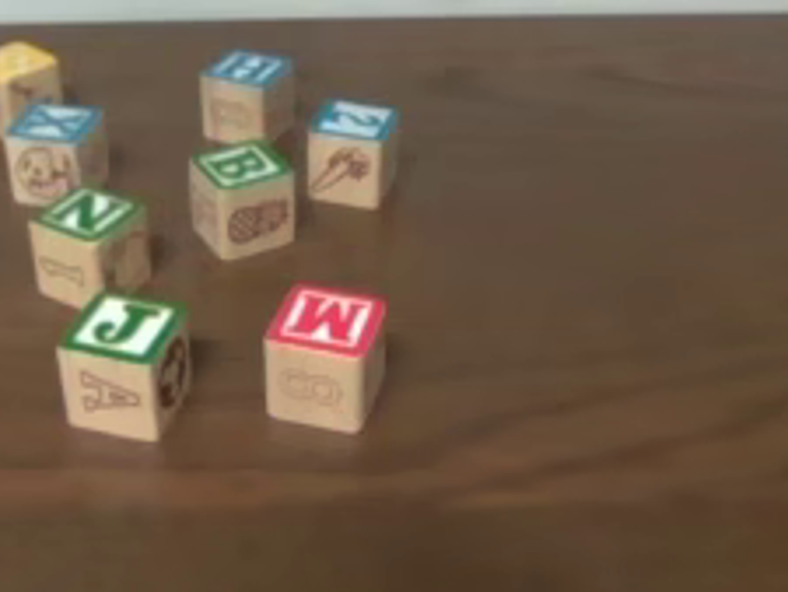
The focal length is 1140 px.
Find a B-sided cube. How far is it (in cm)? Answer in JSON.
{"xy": [127, 348], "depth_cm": 32.7}
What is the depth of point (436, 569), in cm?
30.0
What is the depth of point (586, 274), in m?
0.412
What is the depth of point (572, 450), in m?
0.337
